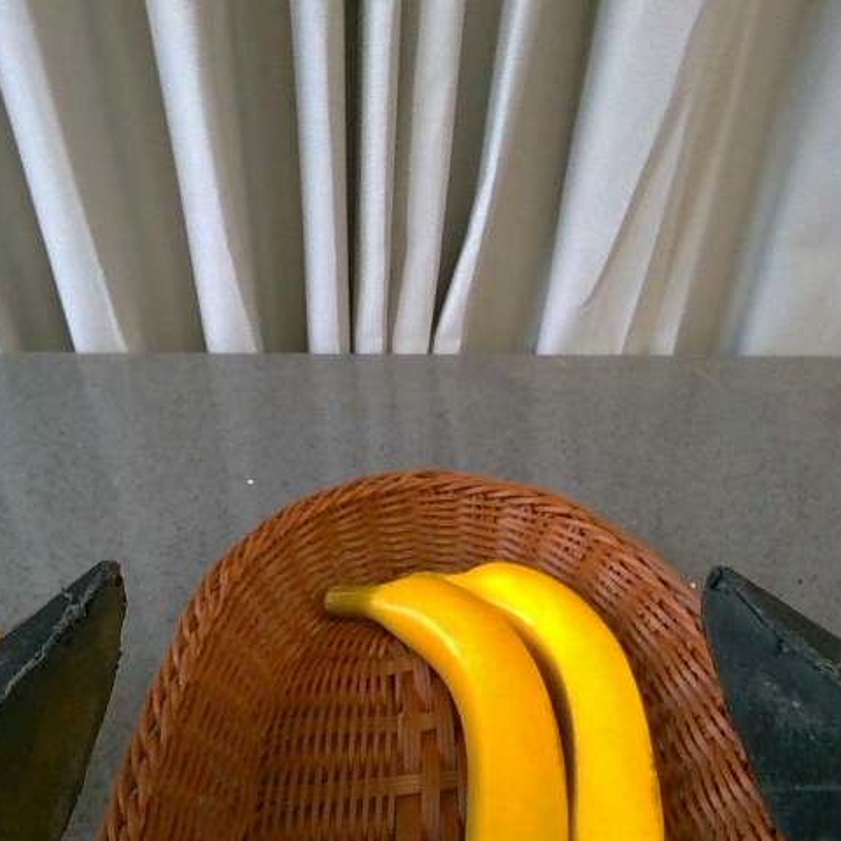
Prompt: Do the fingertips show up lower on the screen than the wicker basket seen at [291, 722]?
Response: no

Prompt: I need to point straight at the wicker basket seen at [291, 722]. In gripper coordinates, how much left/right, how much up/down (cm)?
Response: left 3.8 cm and down 21.1 cm

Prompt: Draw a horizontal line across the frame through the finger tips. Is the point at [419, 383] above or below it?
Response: above

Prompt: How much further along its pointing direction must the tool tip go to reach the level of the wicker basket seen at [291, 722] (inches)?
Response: 5.4 in

